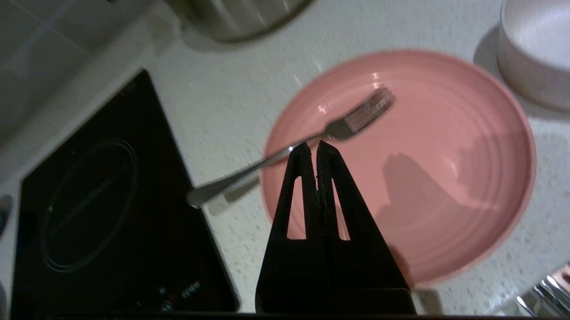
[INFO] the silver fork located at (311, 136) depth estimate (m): 0.262
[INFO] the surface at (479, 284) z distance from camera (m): 0.177
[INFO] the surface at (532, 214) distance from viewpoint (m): 0.179
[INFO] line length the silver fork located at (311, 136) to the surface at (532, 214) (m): 0.166
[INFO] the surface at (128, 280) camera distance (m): 0.286
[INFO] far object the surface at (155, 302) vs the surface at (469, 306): surface at (155, 302)
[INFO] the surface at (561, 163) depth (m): 0.183
